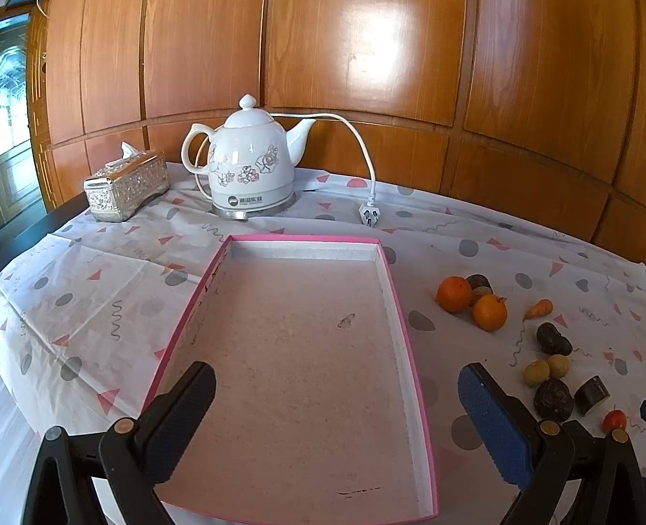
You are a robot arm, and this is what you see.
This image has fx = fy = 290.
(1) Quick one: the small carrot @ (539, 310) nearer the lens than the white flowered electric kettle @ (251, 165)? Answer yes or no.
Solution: yes
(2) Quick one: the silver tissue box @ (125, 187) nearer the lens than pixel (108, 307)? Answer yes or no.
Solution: no
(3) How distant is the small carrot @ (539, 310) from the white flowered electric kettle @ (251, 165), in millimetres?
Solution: 445 mm
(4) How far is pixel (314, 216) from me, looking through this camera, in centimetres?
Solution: 46.0 cm
